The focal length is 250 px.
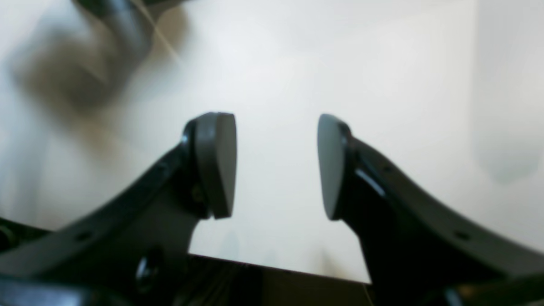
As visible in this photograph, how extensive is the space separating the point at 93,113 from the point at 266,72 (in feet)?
0.546

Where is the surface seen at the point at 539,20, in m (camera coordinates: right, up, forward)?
(0.262, 0.130, 0.232)

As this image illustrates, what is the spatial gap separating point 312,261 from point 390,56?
7.83 inches

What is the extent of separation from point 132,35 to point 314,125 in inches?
7.81

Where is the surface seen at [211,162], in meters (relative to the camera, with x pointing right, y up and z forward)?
(-0.020, -0.003, 0.082)

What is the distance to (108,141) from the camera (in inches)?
9.06

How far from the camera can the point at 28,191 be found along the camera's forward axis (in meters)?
0.227

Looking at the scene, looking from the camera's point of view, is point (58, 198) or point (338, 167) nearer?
point (338, 167)

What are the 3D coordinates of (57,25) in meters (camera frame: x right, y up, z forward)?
(-0.216, 0.128, 0.249)

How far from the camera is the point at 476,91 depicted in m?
0.225

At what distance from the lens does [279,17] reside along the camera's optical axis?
0.242 metres

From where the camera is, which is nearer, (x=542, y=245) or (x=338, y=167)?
(x=338, y=167)

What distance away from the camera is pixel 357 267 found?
8.10 inches

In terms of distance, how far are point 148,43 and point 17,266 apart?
0.246m

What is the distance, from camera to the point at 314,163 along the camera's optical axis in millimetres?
220

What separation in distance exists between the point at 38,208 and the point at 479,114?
407mm

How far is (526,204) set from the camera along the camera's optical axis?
20.9 centimetres

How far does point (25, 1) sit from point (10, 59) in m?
0.064

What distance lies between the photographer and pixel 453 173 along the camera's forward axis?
21.5cm

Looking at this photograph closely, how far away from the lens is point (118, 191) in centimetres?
22.3

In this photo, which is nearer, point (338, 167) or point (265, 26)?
point (338, 167)
